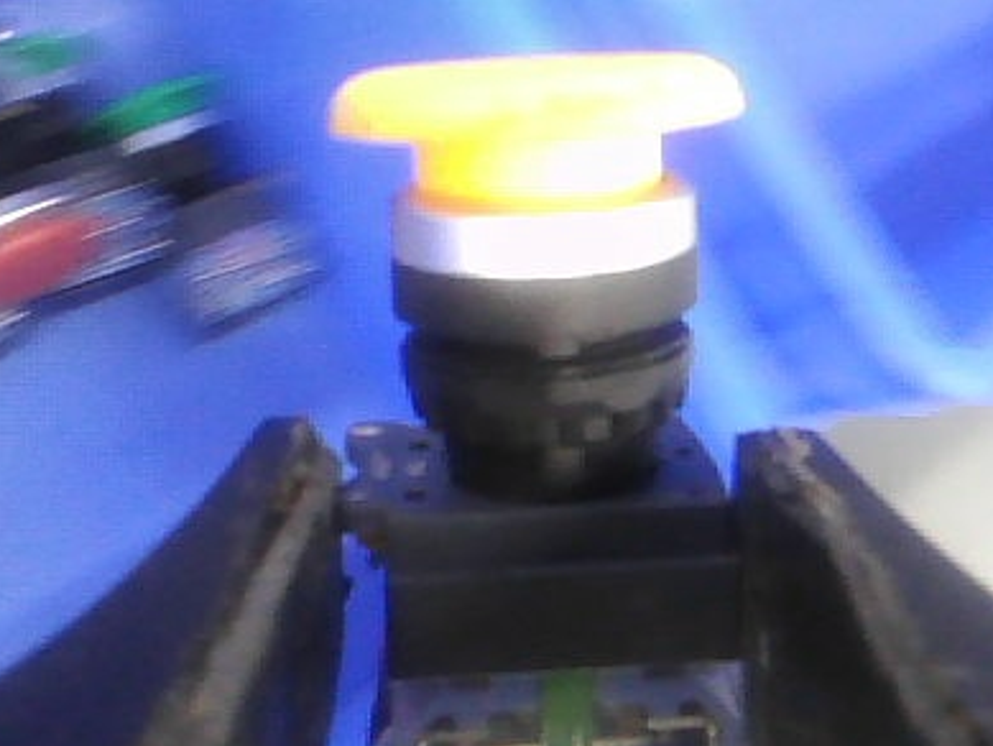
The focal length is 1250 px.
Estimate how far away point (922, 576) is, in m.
0.085
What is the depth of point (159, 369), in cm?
39.4
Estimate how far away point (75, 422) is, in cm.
37.7
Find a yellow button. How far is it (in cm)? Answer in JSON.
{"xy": [539, 131], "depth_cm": 9.8}
